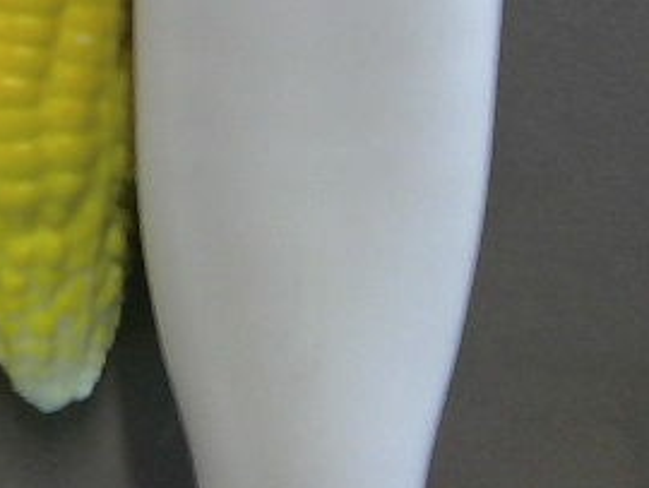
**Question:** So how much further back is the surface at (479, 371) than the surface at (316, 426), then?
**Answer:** About 3 inches.

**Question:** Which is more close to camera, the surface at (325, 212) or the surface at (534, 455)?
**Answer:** the surface at (325, 212)

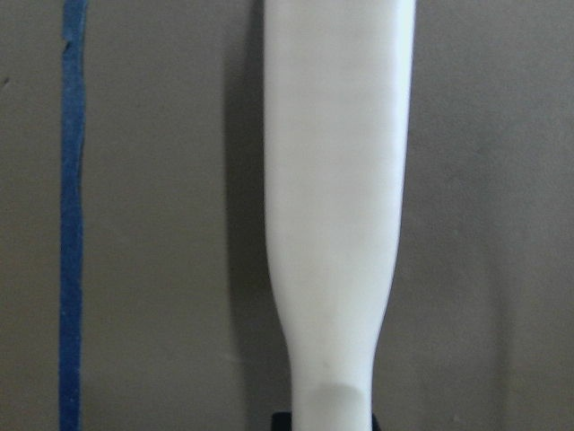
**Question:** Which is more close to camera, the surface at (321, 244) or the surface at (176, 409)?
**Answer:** the surface at (321, 244)

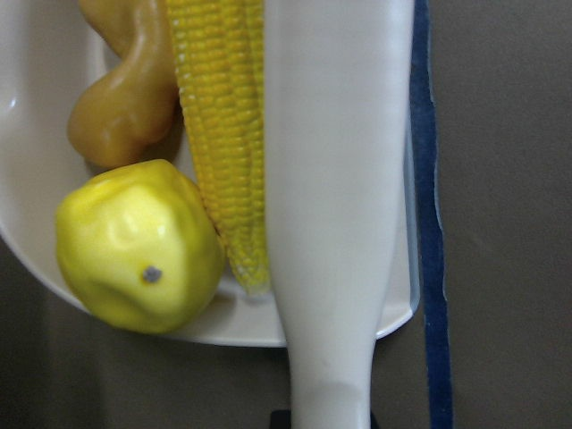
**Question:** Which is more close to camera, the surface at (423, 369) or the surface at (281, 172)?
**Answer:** the surface at (281, 172)

